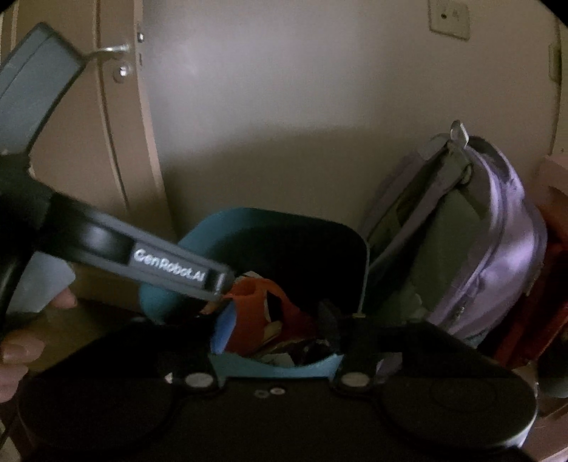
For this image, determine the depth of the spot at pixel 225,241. Maybe 38.5 cm.
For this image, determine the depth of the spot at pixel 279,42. Maybe 42.9 cm.
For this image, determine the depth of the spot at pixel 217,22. Maybe 42.9 cm.
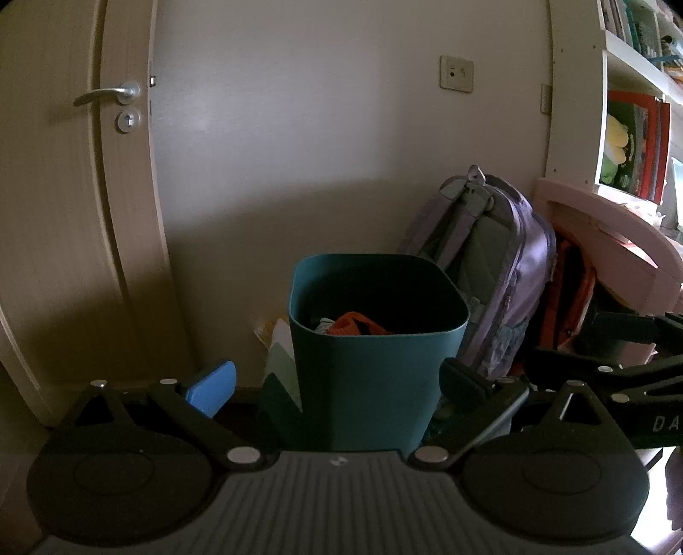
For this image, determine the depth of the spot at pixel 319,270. Maybe 50.3 cm.
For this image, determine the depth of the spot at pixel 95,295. Maybe 63.7 cm.
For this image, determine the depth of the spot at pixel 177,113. Maybe 58.9 cm.
